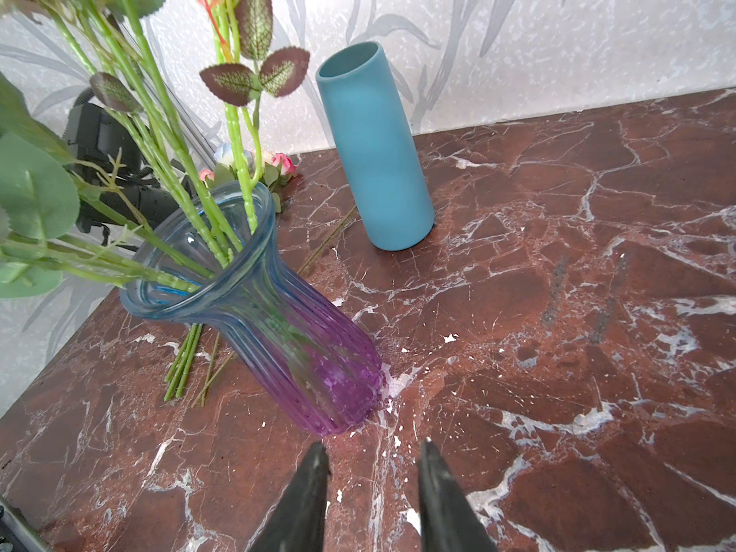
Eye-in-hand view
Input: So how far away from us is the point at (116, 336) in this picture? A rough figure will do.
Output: 22 in
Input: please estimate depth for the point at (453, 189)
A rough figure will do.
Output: 19 in
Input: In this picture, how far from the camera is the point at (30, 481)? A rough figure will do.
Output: 16 in
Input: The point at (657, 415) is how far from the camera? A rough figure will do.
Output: 9 in
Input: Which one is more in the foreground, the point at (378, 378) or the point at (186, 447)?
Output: the point at (378, 378)
